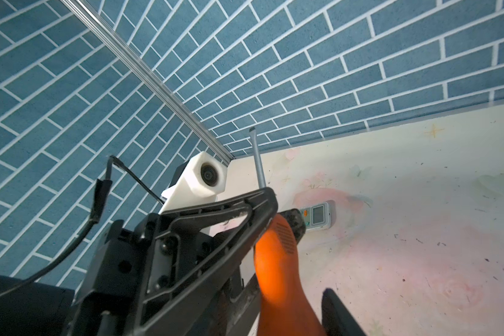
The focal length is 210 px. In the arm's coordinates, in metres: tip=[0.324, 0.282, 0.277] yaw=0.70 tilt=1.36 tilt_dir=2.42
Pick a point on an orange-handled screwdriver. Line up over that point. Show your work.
Orange-handled screwdriver: pixel (279, 259)
Spot straight below the gripper: (268, 300)
Error right in the image ~ 0.015 m
Error up in the image ~ 0.008 m
Image right, in the arm's axes = (cos(yaw), sin(yaw)) = (cos(0.70), sin(0.70)) = (0.765, 0.644)
Image up, in the arm's axes = (-sin(yaw), cos(yaw)) = (-0.644, 0.765)
Move = error right * image right + error up * image up = 0.015 * (0.765, 0.644) + 0.008 * (-0.644, 0.765) = (0.006, 0.016) m
New position = tip + move = (0.324, 0.282) + (0.006, 0.016) = (0.330, 0.298) m
Length of the move = sqrt(0.006**2 + 0.016**2) = 0.017 m
Lined up before the move (within 0.02 m)? 0.017 < 0.02, so yes
